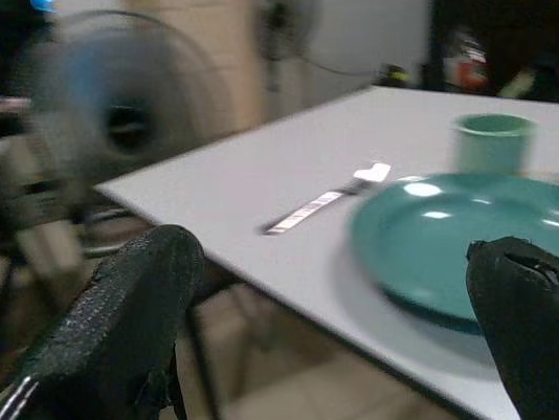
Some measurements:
How far away does the point at 494,288 sit from the point where this was shot, in metres?
0.084 m
Under 0.3 m from the camera, the point at 510,148?
no
Give the depth of the point at 291,204 relative to the camera. [metres]
0.518 m
